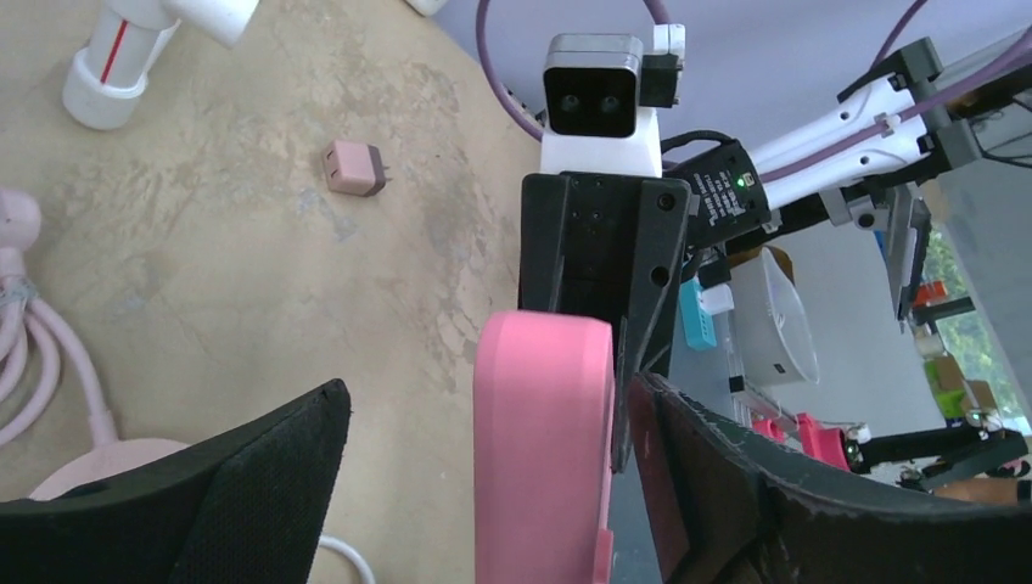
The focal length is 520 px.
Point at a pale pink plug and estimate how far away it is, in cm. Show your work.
Pixel: (353, 163)
Opposite edges: (323, 164), (383, 173)
Size in the image = √((383 - 323)² + (173 - 164)²) = 61 px
Actual size ≈ 5.1 cm
Distance from the camera = focal length · actual size / size in the image = 520 · 5.1 / 61 = 43.5 cm
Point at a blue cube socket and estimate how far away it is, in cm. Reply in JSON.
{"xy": [700, 331], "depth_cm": 88.9}
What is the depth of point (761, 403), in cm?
100.2
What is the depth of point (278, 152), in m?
0.429
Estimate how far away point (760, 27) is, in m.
0.677
